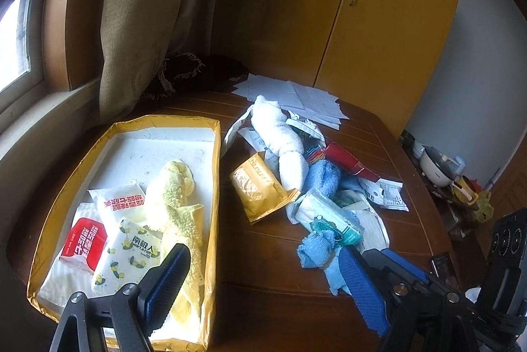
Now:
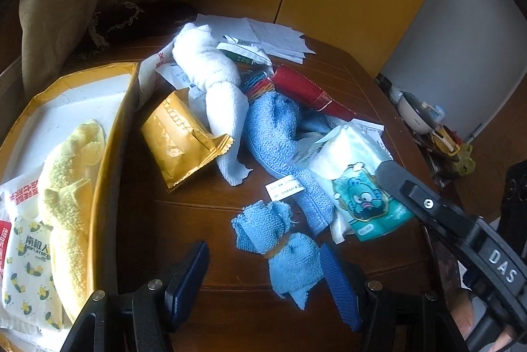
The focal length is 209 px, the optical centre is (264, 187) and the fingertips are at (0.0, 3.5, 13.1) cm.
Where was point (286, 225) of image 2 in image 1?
[332, 243]
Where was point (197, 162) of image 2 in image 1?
[273, 206]
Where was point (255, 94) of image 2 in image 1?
[311, 160]
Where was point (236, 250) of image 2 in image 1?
[298, 267]
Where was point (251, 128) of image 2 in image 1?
[307, 185]
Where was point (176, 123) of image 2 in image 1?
[260, 176]
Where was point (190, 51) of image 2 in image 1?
[267, 123]
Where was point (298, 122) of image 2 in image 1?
[339, 182]
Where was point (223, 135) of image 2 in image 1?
[293, 189]
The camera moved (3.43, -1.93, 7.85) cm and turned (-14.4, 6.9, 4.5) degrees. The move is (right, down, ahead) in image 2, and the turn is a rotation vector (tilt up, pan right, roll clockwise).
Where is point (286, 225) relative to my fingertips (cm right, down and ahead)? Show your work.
Match in image 1: (332, 243)
Lens distortion: too large to triangulate
Depth by eye ~ 14.0 cm
Right of the camera = (x - centre x) * depth / focal length = (286 - 264) * 14.0 / 209 = 1.5 cm
Down from the camera = (y - centre y) * depth / focal length = (225 - 187) * 14.0 / 209 = 2.5 cm
Offset = (right, down, depth) - fingertips = (1.5, 2.5, 14.0) - (0.0, 3.5, 13.1) = (1.5, -1.0, 0.9) cm
Between the fingers? maybe
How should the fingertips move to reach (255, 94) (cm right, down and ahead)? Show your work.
Match in image 1: (311, 160)
Lens distortion: too large to triangulate
Depth by eye ~ 18.2 cm
Right of the camera ~ -0.8 cm
Down from the camera ~ -8.8 cm
Offset = (right, down, depth) - fingertips = (-0.8, -8.8, 18.2) - (0.0, 3.5, 13.1) = (-0.8, -12.3, 5.1) cm
Between the fingers? no
